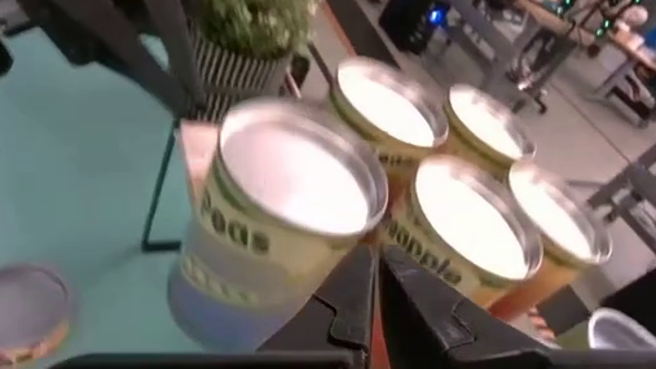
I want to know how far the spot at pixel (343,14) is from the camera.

Approximately 351.2cm.

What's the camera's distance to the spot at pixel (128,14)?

Its depth is about 20.2cm.

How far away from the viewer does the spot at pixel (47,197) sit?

It's about 37.0cm away.

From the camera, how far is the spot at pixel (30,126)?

Roughly 41.1cm from the viewpoint.

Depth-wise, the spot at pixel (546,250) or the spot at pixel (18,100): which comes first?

It looks like the spot at pixel (546,250) is nearer.

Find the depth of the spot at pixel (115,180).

Looks like 41.2cm.

